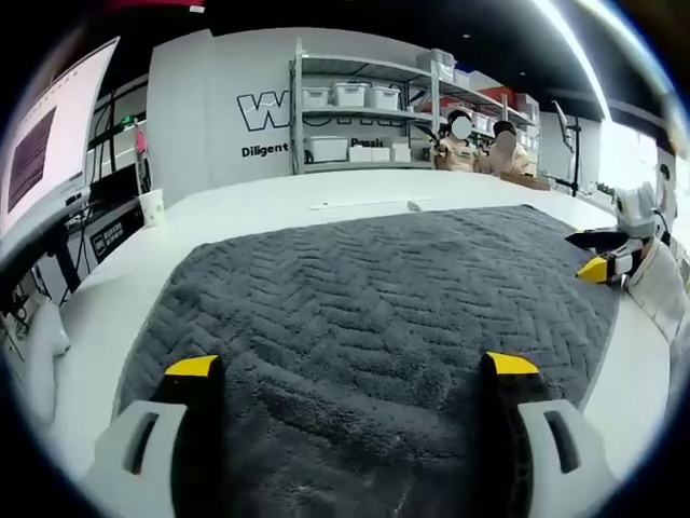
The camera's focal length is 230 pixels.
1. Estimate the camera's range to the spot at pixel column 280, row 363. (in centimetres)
11.5 cm
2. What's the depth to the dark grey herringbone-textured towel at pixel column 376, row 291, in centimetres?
17.6 cm
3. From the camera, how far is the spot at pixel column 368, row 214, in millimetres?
366 mm
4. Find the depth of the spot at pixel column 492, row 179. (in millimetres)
1002 mm
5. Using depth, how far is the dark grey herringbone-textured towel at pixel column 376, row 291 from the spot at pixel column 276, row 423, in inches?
4.7 in
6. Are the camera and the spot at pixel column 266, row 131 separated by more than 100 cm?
yes
